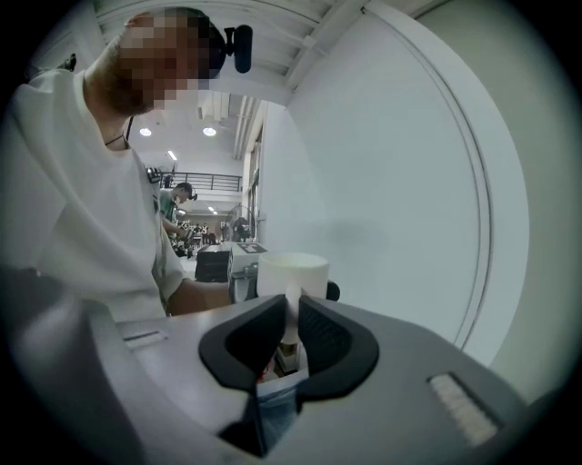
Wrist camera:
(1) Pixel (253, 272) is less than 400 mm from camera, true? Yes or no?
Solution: yes
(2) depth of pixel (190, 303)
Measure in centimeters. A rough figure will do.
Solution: Looks like 24 cm.
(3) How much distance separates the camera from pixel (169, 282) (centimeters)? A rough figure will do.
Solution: Approximately 23 cm.
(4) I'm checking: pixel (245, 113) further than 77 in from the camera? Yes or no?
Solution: yes
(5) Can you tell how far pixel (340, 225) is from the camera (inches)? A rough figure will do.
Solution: Close to 24 in.
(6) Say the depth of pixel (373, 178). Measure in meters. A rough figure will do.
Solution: It's about 0.46 m away.
